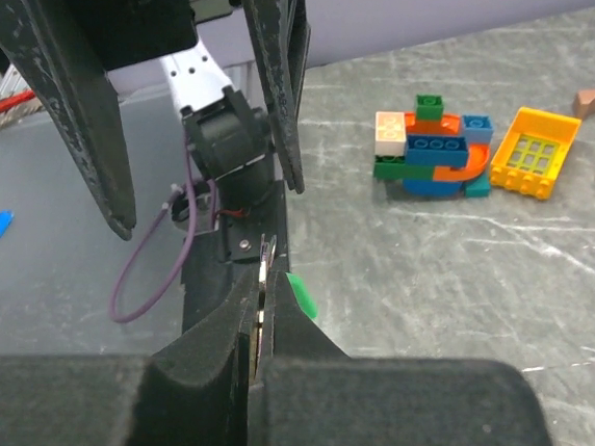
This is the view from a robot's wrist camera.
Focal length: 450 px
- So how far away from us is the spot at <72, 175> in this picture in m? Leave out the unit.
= 0.664
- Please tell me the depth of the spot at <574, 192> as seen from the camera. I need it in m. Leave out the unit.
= 0.489
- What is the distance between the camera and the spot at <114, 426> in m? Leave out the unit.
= 0.030
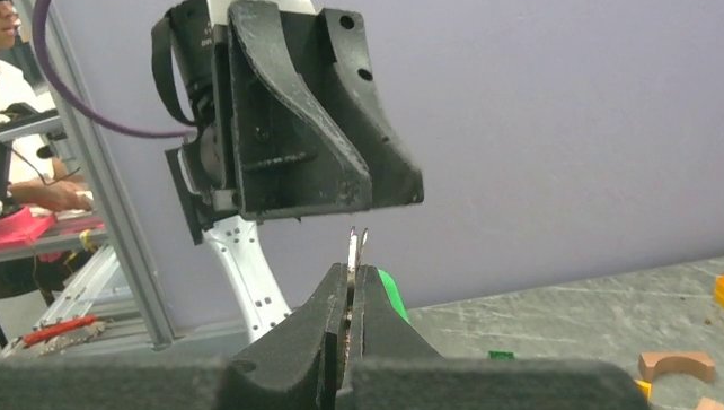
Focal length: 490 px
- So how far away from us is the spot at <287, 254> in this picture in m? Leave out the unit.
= 0.785
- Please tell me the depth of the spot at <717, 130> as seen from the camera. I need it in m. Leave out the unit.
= 0.747
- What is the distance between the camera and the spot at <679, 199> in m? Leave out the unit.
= 0.790
